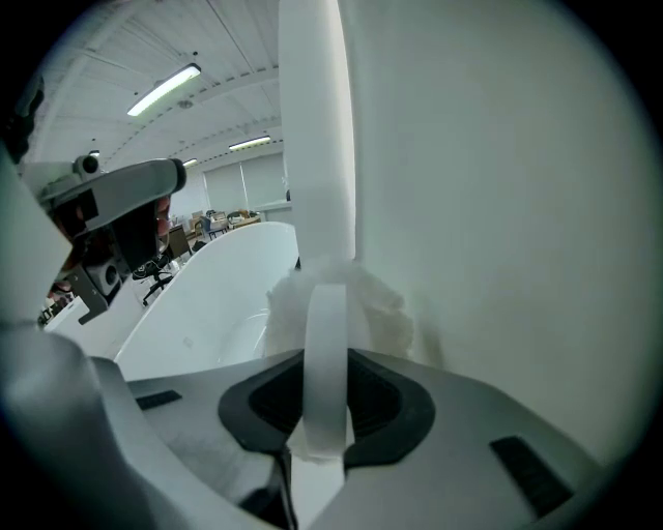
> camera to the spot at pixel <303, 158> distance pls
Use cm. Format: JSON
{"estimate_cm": 35.7}
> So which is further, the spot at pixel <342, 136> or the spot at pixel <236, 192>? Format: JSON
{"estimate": "spot at pixel <236, 192>"}
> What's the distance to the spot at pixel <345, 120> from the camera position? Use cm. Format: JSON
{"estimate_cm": 30.7}
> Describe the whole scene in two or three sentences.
A gray and black gripper holds a flat white handle with a fluffy white head beside a smooth white surface. A curved white tub sits behind it, and another device with dark and gray parts is visible on the left. In the background is a bright room with furniture, white walls and ceiling lights.
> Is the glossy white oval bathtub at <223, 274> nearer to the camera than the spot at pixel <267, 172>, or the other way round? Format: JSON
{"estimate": "glossy white oval bathtub at <223, 274>"}
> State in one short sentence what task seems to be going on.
A gripper is holding a white tool with a fluffy end, apparently to clean a white tub.
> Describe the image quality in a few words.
Wide fisheye view with dark corners, slightly soft.
